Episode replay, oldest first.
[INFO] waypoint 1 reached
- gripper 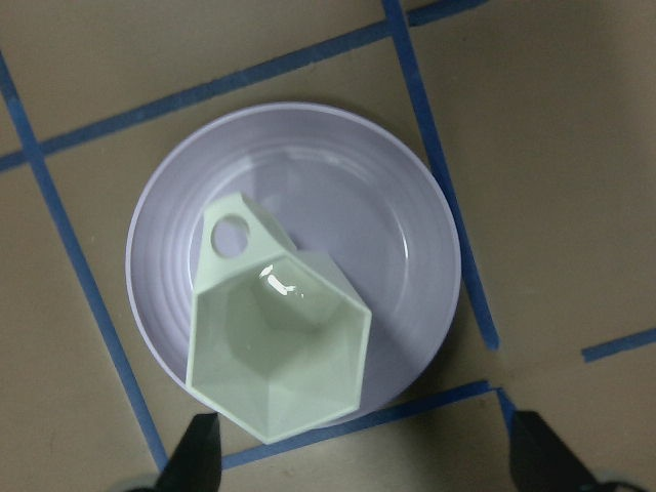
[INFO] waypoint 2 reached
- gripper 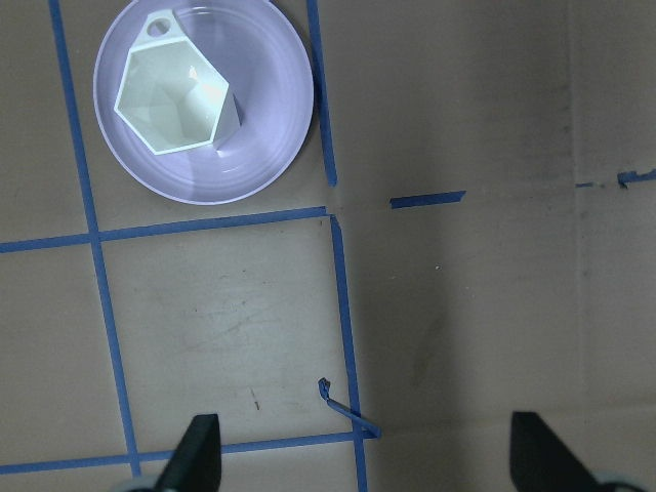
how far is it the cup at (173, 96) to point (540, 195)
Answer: 0.361 m
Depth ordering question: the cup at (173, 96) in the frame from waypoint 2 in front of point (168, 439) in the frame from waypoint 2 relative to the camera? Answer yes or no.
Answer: yes
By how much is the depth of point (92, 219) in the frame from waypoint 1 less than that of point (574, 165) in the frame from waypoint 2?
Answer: 0.156 m
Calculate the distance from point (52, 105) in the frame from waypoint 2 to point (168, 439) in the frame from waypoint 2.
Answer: 0.357 m
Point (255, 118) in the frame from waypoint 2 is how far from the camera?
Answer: 0.449 m
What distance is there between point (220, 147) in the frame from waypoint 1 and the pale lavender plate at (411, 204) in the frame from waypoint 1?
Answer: 0.120 m
